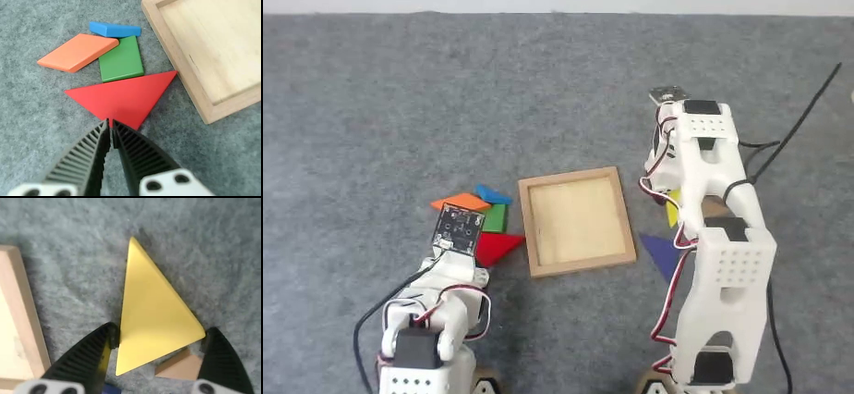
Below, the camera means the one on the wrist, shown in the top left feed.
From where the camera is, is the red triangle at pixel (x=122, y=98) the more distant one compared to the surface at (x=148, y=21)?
No
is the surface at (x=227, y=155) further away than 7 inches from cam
No
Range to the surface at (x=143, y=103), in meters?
0.147
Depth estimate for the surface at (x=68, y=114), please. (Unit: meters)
0.162
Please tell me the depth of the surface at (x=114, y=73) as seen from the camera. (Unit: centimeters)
15.8
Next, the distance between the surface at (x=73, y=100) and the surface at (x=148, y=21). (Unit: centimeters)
10.2
